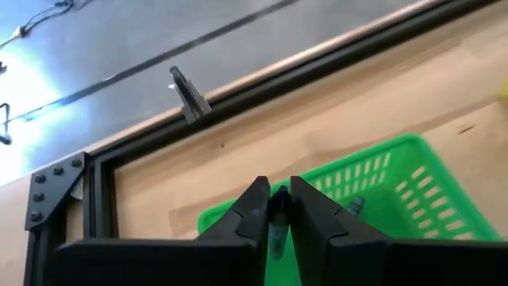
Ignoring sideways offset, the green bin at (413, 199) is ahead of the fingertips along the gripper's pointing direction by 59 millimeters.
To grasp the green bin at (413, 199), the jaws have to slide right.
